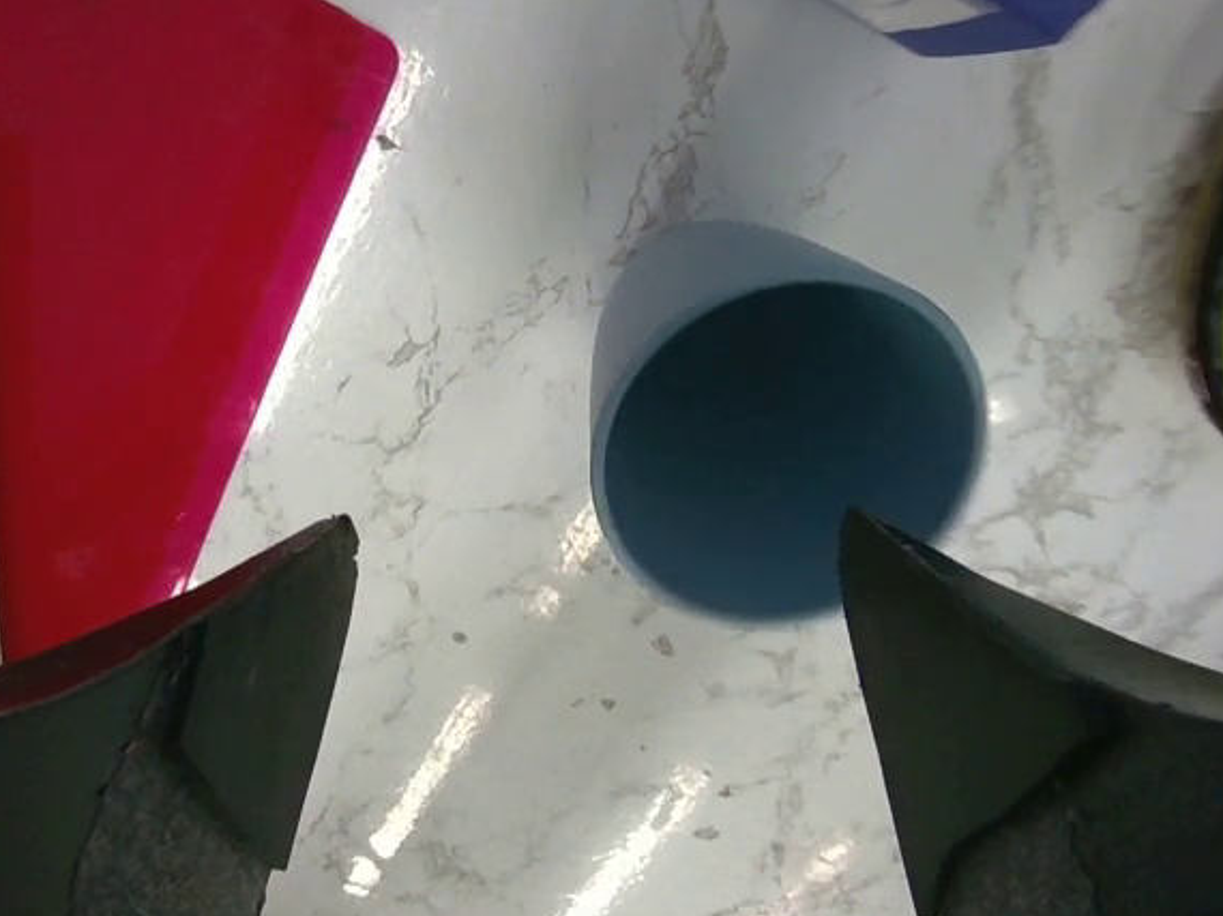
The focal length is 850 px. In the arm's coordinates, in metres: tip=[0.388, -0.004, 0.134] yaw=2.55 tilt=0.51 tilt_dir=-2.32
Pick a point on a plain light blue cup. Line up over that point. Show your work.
Plain light blue cup: pixel (779, 389)
Where the gripper would land: (589, 502)
Error right in the picture: about 0.062 m
Error up in the picture: about -0.008 m, after correcting for the viewing angle (in raw pixels, the point is above the landing spot)
Picture right, in the arm's axes = (cos(yaw), sin(yaw)) = (cos(2.55), sin(2.55)) = (-0.830, 0.558)
Picture up, in the arm's axes = (-sin(yaw), cos(yaw)) = (-0.558, -0.830)
Move = error right * picture right + error up * picture up = 0.062 * (-0.830, 0.558) + (-0.008) * (-0.558, -0.830) = (-0.047, 0.041) m
New position = tip + move = (0.388, -0.004) + (-0.047, 0.041) = (0.341, 0.037) m
Length of the move = sqrt((-0.047)^2 + 0.041^2) = 0.062 m
Lined up before the move (within 0.02 m)? 0.062 >= 0.02, so no
